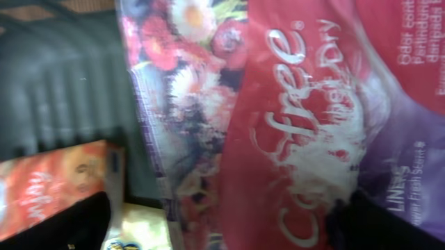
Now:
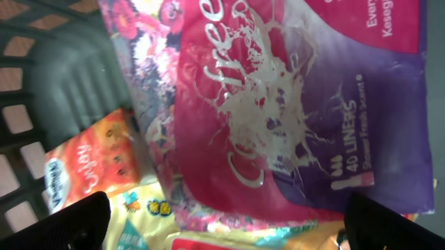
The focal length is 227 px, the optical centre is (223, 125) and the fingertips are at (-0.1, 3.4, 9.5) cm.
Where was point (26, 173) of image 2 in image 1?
out of view
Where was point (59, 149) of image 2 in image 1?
[5, 166]
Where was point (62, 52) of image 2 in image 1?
[36, 49]
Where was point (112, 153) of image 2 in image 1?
[76, 194]
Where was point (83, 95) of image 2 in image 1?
[50, 102]
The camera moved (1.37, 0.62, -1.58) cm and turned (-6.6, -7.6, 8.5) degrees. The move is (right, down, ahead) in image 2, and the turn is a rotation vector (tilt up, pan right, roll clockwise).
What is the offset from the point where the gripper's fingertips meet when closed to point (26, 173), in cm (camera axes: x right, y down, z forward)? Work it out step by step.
Same point in image 1: out of view, so can't triangulate
Depth ≈ 16.0 cm
Right of the camera ≈ -14.1 cm
Down from the camera ≈ 3.4 cm
Offset = (right, down, depth) − fingertips = (-14.1, 3.4, 16.0) − (-0.1, 3.4, 9.5) = (-14.0, 0.0, 6.5) cm
Between the fingers? no
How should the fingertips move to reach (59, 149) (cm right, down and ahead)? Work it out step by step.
Same point in image 1: (5, 166)
Lens distortion: small
Without the rotation = (5, 166) rotated by (6.6, 7.6, -8.5) degrees = (65, 162)
Shift in y = 162 − 149 = 13 px
Pixels from centre = 162 − 125 = 37 px
Depth = (focal length × move down − pixels from centre × move ahead) / shift = (227 × 0.62 − 37 × (-1.58)) / 13 = (140.74 − (-58.46)) / 13 = 199.2 / 13 = 15.3 cm
Right of the camera ≈ -11.2 cm
Down from the camera ≈ 1.7 cm
Offset = (right, down, depth) − fingertips = (-11.2, 1.7, 15.3) − (-0.1, 3.4, 9.5) = (-11.1, -1.7, 5.8) cm
Between the fingers? no
